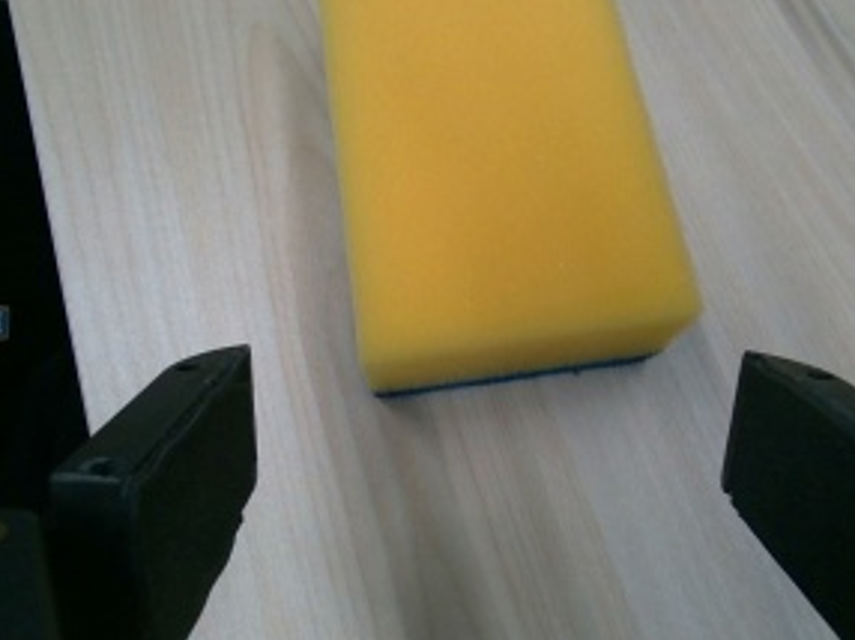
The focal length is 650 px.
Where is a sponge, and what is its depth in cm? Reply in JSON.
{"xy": [521, 264], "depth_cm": 13.1}
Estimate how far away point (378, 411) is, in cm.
15.6
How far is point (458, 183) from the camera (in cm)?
13.6
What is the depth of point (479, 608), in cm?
14.3
